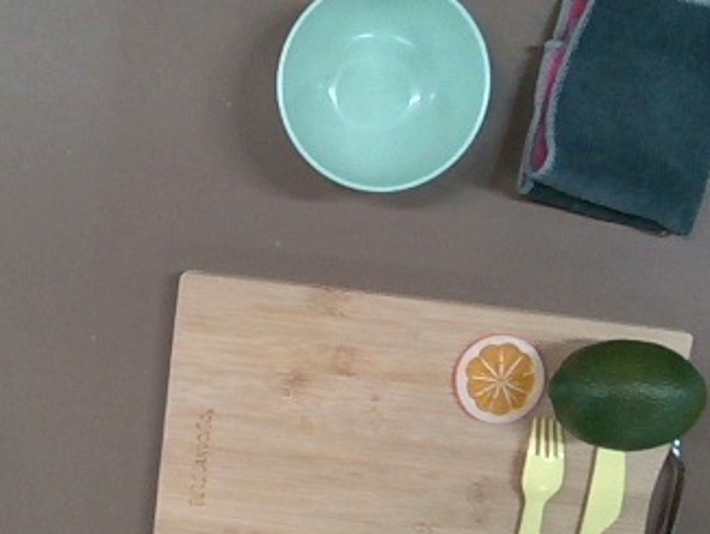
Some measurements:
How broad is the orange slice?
My estimate is 2.2 inches.

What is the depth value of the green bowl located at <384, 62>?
It's 20.0 inches away.

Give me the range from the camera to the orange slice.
It's 21.1 inches away.

